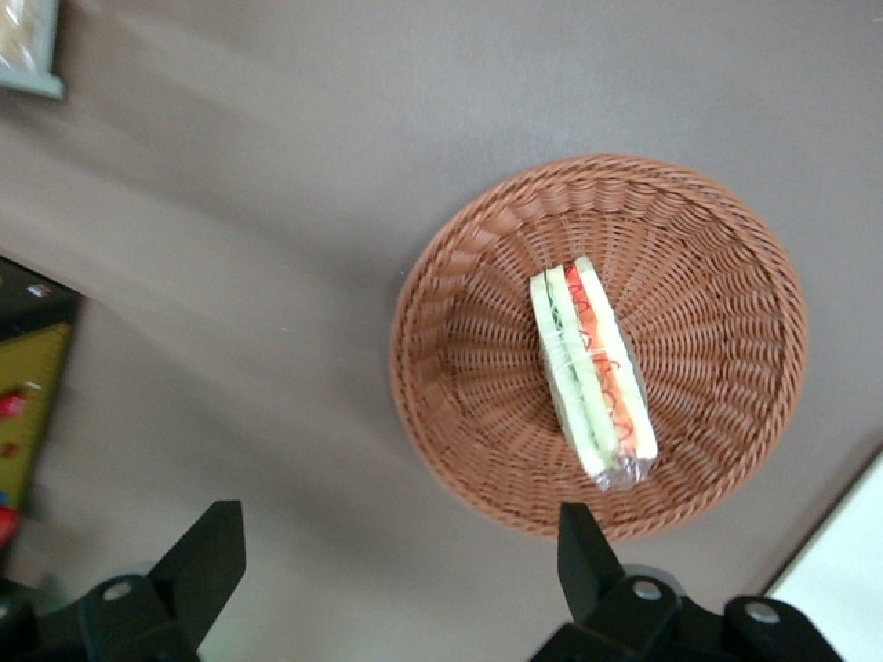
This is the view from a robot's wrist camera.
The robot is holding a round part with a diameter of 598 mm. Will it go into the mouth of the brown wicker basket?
No
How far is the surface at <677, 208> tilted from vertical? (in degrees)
26
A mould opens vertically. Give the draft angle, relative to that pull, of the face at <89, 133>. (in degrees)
90
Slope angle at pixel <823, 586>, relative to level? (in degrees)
0
